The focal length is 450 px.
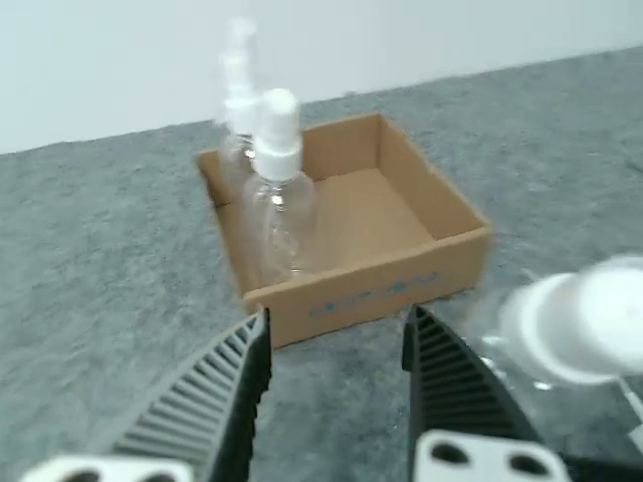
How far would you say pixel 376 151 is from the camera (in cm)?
43.0

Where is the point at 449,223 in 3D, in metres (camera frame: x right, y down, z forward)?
(0.097, -0.016, 0.340)

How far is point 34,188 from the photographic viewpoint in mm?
429

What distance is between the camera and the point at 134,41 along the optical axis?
1.539ft

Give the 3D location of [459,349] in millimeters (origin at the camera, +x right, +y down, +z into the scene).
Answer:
(31, 24, 102)

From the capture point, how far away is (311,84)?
1.807 ft

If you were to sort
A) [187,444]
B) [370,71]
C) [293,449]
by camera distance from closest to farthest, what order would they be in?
[187,444], [293,449], [370,71]

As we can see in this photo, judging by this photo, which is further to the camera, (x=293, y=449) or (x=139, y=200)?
(x=139, y=200)

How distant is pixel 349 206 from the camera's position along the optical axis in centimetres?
40.5

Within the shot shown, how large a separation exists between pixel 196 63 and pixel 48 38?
0.467 ft

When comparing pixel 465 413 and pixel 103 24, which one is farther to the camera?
pixel 103 24

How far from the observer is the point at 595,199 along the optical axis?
1.323 ft

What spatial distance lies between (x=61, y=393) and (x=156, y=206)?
0.18 meters

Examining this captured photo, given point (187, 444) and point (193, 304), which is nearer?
point (187, 444)

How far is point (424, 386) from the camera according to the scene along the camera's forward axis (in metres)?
0.09

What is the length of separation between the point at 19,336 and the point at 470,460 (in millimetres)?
345

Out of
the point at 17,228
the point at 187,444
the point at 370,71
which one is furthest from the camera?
the point at 370,71

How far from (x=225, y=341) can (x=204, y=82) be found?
46.7 centimetres

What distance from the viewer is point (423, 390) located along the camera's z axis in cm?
9.0

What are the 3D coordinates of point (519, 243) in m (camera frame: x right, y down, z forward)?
(0.163, -0.001, 0.372)

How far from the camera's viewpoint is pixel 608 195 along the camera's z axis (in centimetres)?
40.6

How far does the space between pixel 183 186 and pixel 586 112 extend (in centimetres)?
43.3

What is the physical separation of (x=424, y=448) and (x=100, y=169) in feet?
1.50
